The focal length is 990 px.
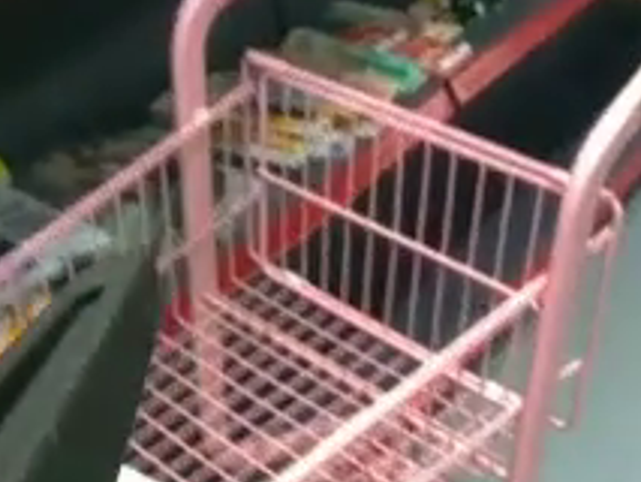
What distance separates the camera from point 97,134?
128.4cm

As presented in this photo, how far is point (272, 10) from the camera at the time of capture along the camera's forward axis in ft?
4.66

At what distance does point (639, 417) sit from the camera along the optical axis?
140.3 cm

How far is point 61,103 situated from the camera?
1244mm

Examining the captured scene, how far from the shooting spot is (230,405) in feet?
3.46

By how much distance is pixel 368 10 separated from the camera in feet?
4.72

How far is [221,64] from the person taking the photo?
136.6 cm

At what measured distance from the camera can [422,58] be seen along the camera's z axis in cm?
130.7
